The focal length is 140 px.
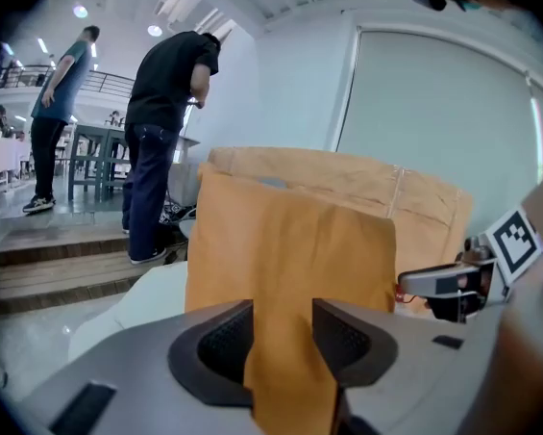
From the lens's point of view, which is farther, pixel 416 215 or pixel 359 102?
pixel 359 102

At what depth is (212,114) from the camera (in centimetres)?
158.5

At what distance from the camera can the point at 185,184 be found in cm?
155.2

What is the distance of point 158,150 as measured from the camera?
0.631m

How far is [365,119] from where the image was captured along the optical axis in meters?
0.817

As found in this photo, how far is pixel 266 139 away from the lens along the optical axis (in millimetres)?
1060

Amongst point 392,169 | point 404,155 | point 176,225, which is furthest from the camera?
point 176,225

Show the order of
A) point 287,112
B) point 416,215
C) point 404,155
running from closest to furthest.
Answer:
point 416,215 < point 404,155 < point 287,112

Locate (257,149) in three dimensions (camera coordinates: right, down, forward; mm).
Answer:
(-114, -520, 1063)

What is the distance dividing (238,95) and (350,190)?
151.3cm

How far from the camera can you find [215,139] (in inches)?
58.17

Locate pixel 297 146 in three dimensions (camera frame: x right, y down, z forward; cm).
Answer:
(16.7, -47.2, 90.7)

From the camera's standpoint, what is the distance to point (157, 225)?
81.0 centimetres

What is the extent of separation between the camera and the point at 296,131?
2.988 ft

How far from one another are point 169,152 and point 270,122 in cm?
75.7

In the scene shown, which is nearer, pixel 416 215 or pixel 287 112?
pixel 416 215

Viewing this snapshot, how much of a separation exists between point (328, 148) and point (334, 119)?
21.7 cm

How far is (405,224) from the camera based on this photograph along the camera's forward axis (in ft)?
1.735

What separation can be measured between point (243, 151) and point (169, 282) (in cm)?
112.0

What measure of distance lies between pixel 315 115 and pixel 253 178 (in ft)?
2.041

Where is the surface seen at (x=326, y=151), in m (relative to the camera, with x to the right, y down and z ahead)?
(0.310, -0.384, 0.767)

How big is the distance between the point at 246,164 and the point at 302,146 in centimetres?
46.1

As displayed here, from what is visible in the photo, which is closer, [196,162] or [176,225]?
[176,225]
